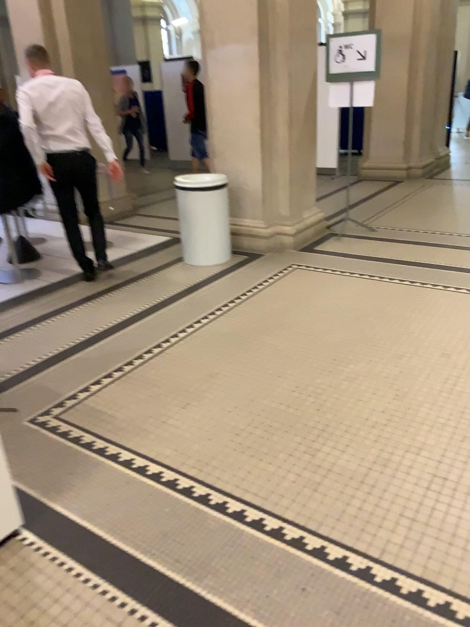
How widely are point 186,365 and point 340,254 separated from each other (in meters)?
2.25

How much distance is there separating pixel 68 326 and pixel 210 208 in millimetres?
1620

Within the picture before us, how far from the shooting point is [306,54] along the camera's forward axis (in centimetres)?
453

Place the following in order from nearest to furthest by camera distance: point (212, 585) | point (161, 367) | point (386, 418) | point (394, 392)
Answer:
point (212, 585) → point (386, 418) → point (394, 392) → point (161, 367)

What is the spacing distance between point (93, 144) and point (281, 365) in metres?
2.36

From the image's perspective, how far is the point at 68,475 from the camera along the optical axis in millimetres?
2121

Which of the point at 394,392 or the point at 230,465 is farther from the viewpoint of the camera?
the point at 394,392

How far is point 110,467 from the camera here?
2152 mm

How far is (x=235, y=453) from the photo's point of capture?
220cm

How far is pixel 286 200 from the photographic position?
493 cm

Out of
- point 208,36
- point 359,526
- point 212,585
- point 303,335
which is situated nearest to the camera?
point 212,585

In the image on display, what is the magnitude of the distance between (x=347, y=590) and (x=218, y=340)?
5.86 feet

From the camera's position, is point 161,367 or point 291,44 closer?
point 161,367

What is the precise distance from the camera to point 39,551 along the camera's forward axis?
1774 mm

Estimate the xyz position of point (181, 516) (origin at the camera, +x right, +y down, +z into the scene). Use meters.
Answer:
(-0.20, 0.74, 1.89)

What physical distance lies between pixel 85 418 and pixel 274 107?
323 centimetres

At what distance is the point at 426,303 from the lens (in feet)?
11.7

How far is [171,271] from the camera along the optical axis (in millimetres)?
4426

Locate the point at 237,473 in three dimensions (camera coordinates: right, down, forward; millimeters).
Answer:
(6, 643, 2090)

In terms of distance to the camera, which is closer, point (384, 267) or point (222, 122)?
point (384, 267)

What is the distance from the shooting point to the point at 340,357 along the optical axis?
2.93m

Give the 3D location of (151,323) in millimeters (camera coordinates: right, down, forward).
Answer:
(-556, 77, 3455)

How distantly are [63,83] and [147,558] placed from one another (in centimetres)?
342
